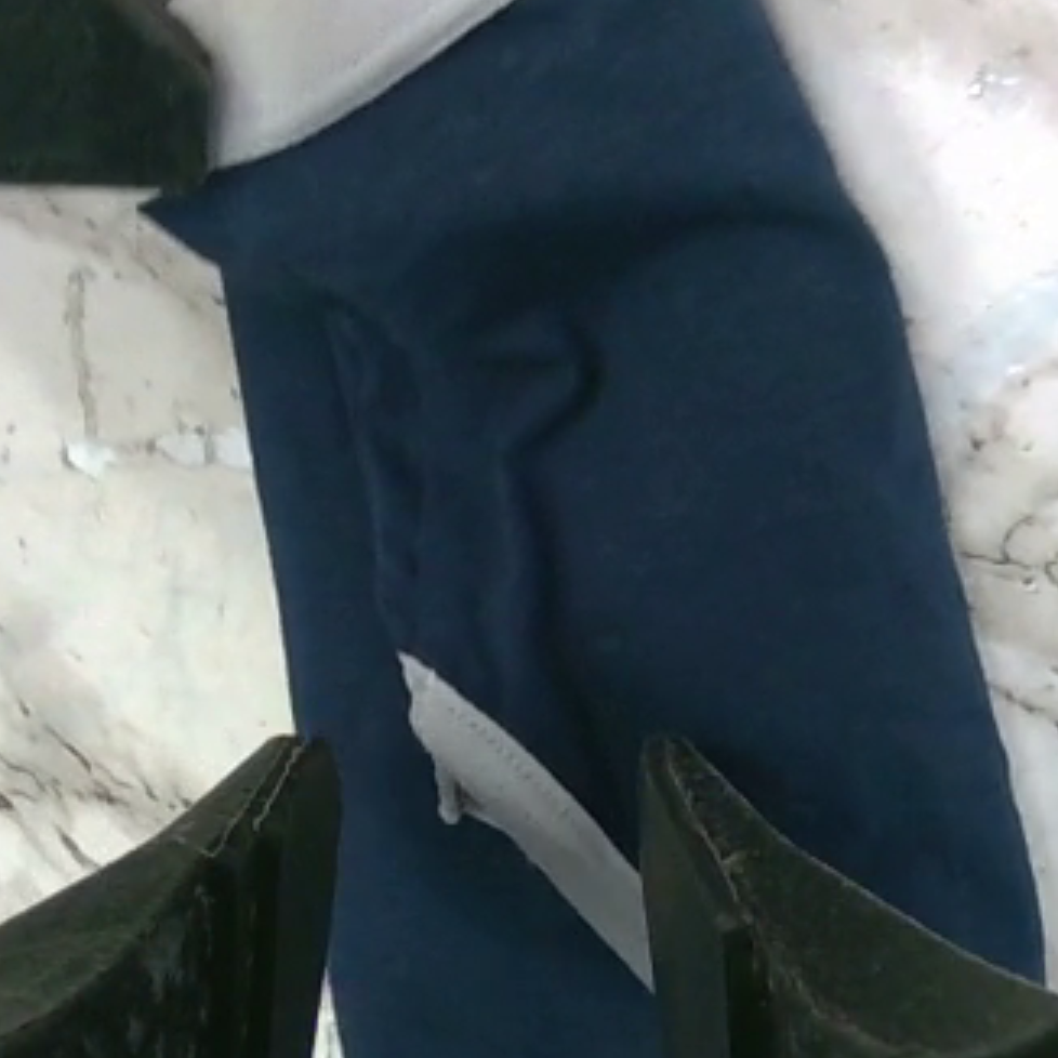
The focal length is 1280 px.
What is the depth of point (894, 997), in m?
0.072
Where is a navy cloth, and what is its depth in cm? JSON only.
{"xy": [585, 410], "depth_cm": 15.1}
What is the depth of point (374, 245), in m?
0.139
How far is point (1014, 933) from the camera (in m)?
0.153
